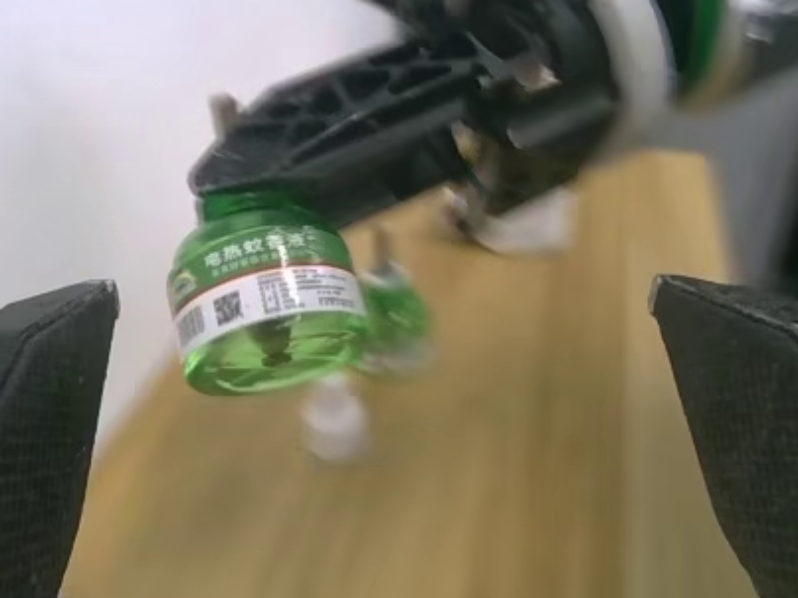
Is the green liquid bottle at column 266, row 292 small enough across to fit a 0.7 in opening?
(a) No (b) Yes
a
